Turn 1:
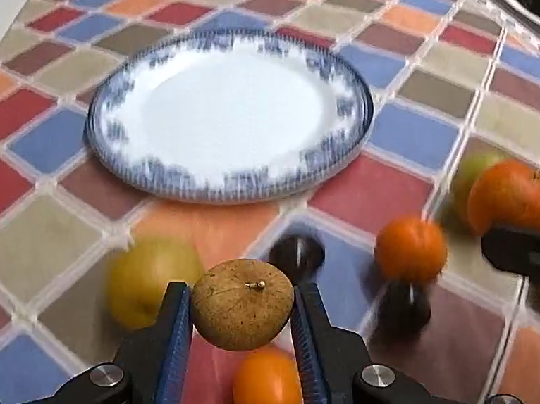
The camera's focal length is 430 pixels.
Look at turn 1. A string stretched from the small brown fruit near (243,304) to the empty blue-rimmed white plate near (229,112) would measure 246 mm.
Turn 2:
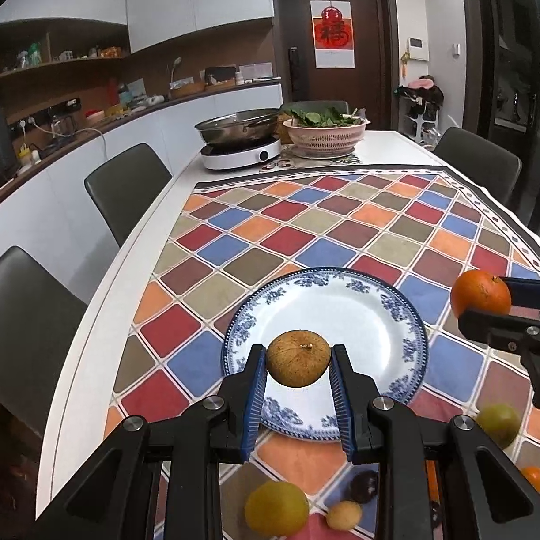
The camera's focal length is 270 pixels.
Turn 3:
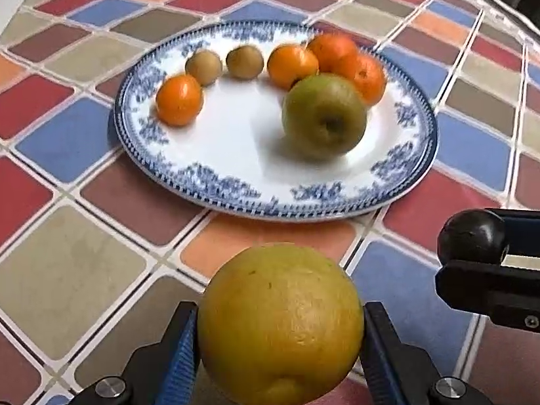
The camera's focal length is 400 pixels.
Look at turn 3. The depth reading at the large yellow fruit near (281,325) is 98 mm.
